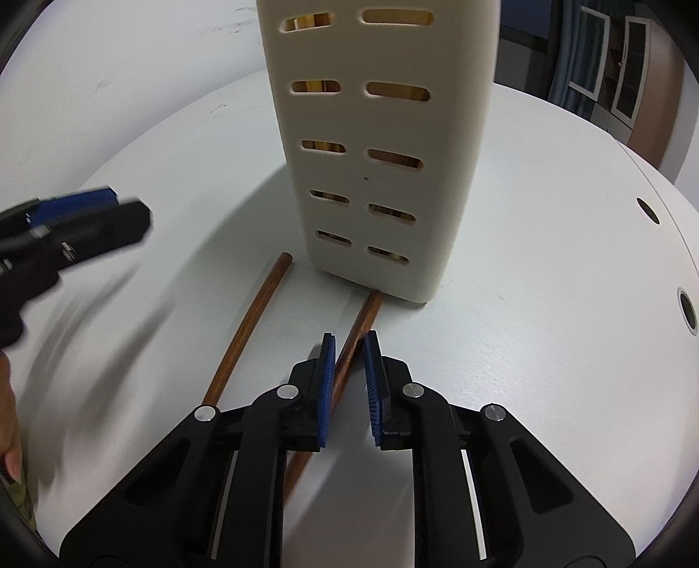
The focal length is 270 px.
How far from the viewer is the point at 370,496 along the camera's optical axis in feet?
0.262

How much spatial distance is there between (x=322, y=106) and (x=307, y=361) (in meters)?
0.090

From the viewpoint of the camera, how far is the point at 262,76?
0.585m

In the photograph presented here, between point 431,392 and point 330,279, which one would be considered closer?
point 431,392

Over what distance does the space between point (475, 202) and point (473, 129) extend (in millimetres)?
135

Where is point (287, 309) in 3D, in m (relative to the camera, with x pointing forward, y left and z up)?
(0.134, 0.030, -0.016)

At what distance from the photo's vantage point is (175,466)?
4.7 centimetres

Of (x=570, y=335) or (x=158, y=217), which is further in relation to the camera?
(x=158, y=217)

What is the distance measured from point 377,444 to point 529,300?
0.119 meters

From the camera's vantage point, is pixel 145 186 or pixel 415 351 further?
pixel 145 186

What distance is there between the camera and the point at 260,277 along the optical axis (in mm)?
148

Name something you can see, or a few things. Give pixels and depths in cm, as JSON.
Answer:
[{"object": "tall slotted cream utensil holder", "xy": [385, 144], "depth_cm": 7.7}]

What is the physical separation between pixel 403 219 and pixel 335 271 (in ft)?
0.177

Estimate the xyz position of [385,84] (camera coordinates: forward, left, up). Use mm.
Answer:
(62, -11, 55)

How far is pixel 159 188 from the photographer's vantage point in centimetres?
23.0

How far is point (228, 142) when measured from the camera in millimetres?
277

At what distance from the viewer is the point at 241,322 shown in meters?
0.129

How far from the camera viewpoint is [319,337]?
4.90 inches
